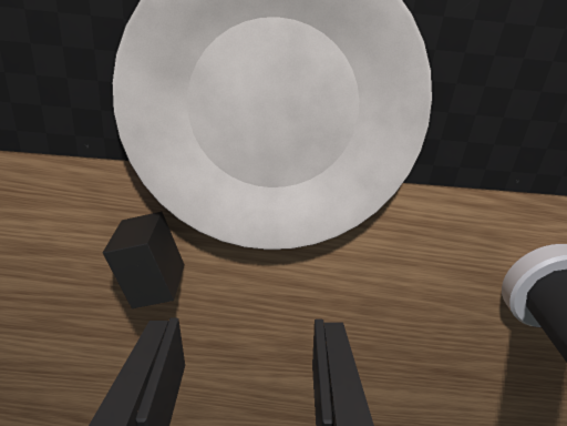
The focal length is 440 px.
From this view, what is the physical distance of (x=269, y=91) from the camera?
0.343m

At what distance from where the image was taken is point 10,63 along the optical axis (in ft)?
1.096

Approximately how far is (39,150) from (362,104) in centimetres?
26.8

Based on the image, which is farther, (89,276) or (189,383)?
(189,383)

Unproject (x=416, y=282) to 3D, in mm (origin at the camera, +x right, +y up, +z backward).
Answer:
(134, -69, -444)

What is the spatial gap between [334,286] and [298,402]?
177 mm

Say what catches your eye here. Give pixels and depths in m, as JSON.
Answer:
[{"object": "block", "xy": [145, 260], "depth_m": 0.361}, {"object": "plate", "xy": [271, 112], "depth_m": 0.352}]

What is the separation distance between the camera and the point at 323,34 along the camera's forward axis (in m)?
0.324

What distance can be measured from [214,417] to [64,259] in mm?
268

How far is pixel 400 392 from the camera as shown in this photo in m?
0.524

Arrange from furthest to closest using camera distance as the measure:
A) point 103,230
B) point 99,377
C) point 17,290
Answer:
point 99,377
point 17,290
point 103,230

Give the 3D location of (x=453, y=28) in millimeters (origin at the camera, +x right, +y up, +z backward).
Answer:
(125, 136, -327)

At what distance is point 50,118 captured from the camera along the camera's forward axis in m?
0.355

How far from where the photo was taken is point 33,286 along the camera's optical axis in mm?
439

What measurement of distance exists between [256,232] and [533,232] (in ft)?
0.855

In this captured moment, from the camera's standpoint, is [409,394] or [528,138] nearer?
[528,138]

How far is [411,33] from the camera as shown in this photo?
30.6 centimetres

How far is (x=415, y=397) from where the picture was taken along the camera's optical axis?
529mm
